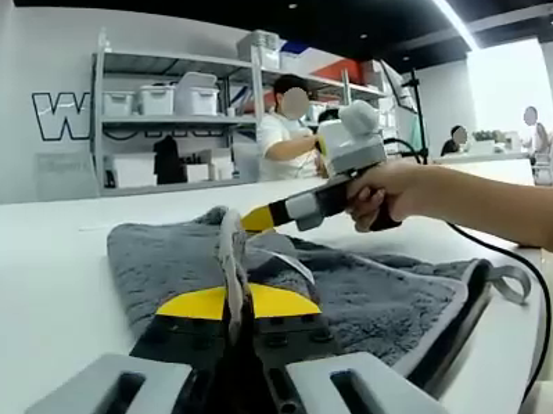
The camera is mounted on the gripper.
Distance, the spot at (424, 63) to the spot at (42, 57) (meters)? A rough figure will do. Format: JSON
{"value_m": 6.1}
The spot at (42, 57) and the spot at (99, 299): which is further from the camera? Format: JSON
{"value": "spot at (42, 57)"}
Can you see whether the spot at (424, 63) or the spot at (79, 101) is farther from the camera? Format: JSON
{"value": "spot at (424, 63)"}
